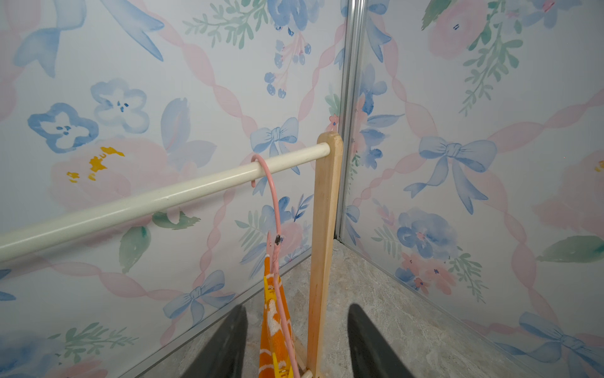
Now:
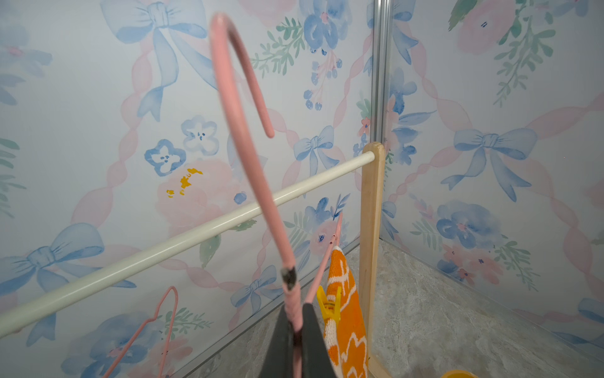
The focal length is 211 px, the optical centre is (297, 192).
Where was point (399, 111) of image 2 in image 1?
[368, 112]
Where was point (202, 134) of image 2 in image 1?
[124, 104]
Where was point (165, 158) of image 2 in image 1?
[65, 129]
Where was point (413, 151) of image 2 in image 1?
[379, 155]
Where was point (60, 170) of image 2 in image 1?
out of view
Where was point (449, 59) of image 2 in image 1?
[420, 60]
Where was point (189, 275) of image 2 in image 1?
[104, 282]
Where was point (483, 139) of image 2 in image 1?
[446, 148]
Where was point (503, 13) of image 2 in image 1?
[475, 17]
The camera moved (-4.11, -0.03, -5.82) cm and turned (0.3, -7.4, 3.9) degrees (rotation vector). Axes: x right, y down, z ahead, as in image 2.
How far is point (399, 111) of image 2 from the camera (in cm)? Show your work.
Same point in image 1: (368, 112)
Lens distortion: small
Corrected for the turn = (368, 112) rotated by (-0.3, 7.4, -3.9) degrees = (394, 103)
Parallax in y = 103 - 111 = -8 px, too small to triangulate
Depth by eye ≈ 62.0 cm
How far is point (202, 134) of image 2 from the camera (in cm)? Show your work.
Same point in image 1: (124, 104)
Lens distortion: small
Corrected for the turn = (124, 104) rotated by (-0.3, 7.4, -3.9) degrees = (161, 123)
Parallax in x = 161 - 202 = -41 px
Pixels from centre = 161 - 297 = -136 px
Depth = (focal length × move right - pixels from centre × move ahead) / parallax = (211 × (-4.11) - (-136) × (-5.82)) / (-41) = (-867.21 - 791.52) / (-41) = -1658.73 / (-41) = 40.5 cm
